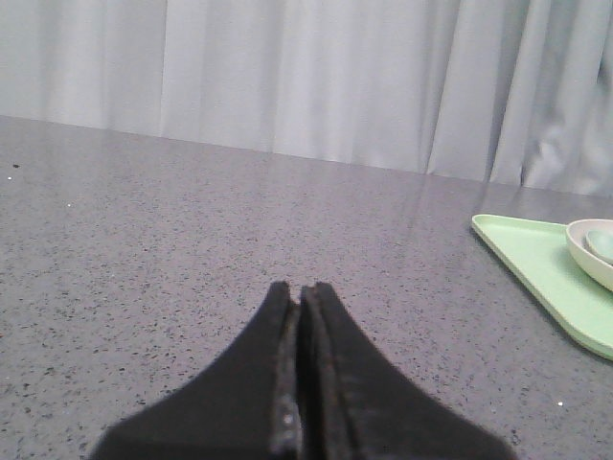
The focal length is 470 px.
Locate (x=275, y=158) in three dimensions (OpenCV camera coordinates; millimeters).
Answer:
(-51, -79, 741)

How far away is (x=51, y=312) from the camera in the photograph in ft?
0.925

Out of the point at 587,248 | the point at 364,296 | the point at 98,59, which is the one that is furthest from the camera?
the point at 98,59

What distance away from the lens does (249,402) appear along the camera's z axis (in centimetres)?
6.5

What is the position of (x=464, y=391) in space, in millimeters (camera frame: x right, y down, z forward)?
(88, 102, 265)

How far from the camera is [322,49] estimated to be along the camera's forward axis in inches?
28.35

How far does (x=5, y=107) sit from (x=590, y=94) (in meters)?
0.928

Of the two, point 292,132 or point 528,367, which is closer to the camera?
point 528,367

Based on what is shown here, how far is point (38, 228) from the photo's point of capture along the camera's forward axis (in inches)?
15.19

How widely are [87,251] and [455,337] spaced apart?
27.5 cm

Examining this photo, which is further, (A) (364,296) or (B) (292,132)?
(B) (292,132)

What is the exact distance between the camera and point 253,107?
750 mm

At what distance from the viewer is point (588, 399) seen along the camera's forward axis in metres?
0.274

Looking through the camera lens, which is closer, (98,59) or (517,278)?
(517,278)

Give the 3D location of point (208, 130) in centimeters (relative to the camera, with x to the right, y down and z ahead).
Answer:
(-16.0, -12.6, 76.1)

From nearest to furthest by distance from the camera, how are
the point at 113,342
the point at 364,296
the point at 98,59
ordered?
the point at 113,342, the point at 364,296, the point at 98,59

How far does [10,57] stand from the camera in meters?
0.724

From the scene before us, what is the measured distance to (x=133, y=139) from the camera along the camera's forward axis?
28.72 inches

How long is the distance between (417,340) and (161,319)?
0.163 metres

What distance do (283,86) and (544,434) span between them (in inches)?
23.83

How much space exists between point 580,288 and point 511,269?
0.059 metres

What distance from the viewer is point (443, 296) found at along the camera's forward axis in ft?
1.213

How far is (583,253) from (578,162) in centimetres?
45.0
